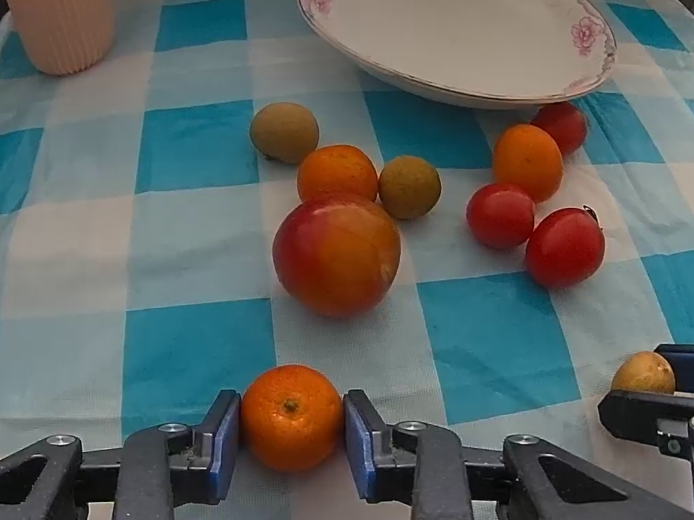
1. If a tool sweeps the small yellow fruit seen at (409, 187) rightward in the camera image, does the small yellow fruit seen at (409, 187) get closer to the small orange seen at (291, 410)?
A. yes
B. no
B
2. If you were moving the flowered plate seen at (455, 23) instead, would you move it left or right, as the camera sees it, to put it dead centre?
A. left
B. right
A
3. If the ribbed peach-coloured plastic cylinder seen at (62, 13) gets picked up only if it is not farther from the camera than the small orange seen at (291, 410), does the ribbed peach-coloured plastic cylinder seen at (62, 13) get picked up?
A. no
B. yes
A
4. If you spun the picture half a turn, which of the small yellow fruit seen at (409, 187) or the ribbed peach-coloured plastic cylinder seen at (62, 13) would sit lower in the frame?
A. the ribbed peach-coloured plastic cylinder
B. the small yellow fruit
A
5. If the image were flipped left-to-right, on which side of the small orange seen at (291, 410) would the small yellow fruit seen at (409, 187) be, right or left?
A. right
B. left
B
